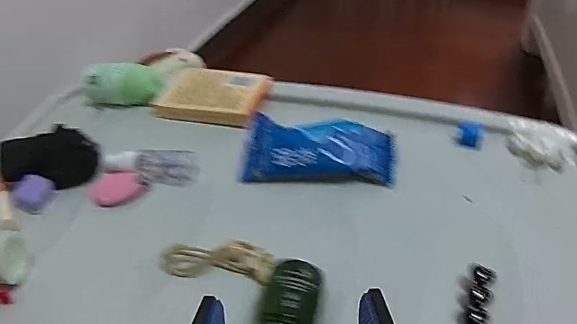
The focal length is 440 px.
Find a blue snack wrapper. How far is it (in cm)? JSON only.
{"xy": [328, 148], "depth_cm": 33.6}
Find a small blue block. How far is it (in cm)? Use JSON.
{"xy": [470, 135], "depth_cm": 35.4}
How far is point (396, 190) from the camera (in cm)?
33.5
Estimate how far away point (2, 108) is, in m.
0.620
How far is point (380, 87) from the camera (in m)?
1.166
